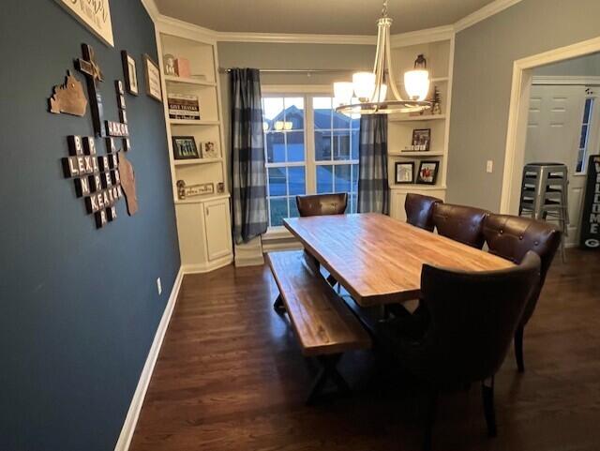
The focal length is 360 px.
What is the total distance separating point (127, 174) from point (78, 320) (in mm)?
1003

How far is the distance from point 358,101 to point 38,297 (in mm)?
2034

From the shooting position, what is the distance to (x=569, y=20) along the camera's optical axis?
106 inches

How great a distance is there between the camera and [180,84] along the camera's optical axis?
12.8 feet

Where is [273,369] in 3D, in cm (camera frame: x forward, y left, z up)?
(223, 17, -90)

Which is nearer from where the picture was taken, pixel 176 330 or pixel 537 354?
pixel 537 354

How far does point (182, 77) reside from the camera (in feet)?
12.1

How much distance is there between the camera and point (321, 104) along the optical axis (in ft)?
14.6

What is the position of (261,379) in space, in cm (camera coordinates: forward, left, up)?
(214, 23, -93)

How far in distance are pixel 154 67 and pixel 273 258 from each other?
77.0 inches

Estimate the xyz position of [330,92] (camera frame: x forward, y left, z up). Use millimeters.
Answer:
(4379, -375, 1640)

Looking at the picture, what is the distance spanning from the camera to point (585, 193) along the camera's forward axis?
4359 millimetres

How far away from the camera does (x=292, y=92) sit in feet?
14.1

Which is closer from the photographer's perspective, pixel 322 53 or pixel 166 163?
pixel 166 163

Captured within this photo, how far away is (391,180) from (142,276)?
3426 millimetres

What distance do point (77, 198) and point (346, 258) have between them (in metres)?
1.31

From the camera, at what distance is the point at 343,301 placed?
2.11m

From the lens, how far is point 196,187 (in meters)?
4.14

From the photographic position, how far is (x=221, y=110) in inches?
160

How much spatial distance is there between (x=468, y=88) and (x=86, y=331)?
13.4 feet

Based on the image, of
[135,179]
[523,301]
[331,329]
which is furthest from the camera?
[135,179]

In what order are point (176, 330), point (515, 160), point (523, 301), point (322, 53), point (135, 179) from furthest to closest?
1. point (322, 53)
2. point (515, 160)
3. point (176, 330)
4. point (135, 179)
5. point (523, 301)
